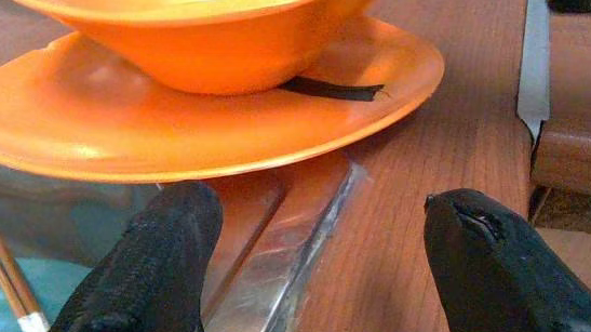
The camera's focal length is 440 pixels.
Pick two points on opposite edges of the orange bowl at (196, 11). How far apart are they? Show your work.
Physical size ≈ 12.1 cm
Opposite edges: (39, 11), (361, 11)
Apparent size = 361 − 39 = 322 px
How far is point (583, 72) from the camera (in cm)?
24.5
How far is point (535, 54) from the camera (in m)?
0.262
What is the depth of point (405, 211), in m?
0.169
